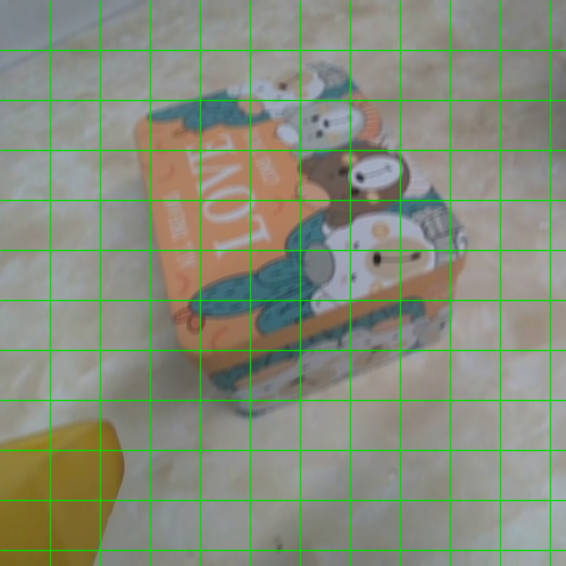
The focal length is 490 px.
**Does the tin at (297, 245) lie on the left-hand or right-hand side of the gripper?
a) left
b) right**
a

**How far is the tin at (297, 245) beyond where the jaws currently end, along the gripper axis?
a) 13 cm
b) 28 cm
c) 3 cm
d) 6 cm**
a

